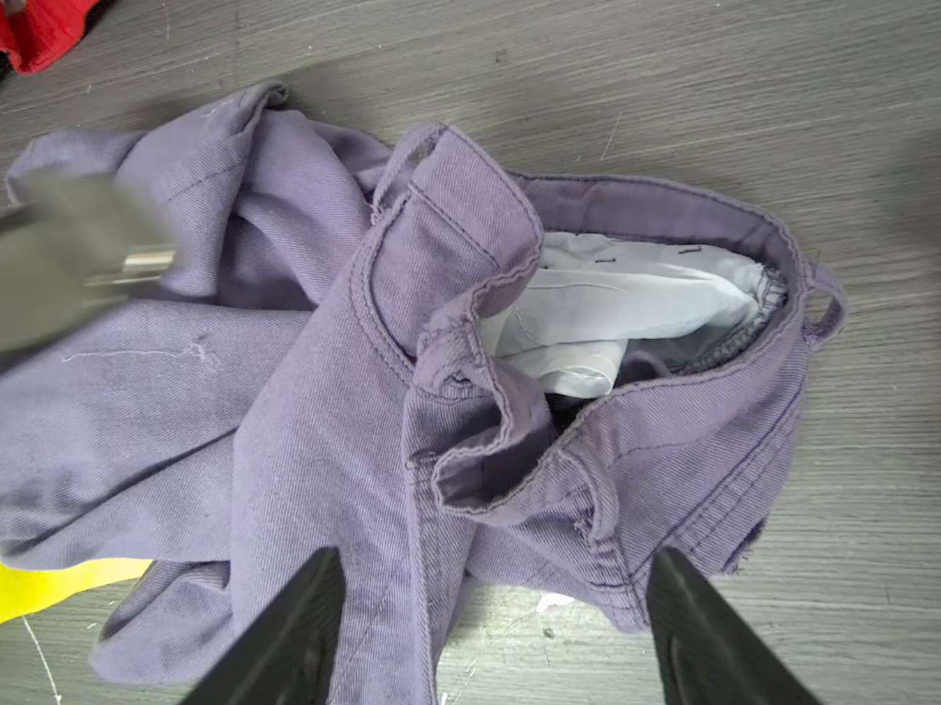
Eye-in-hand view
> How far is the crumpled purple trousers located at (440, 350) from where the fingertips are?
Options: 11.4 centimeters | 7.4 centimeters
7.4 centimeters
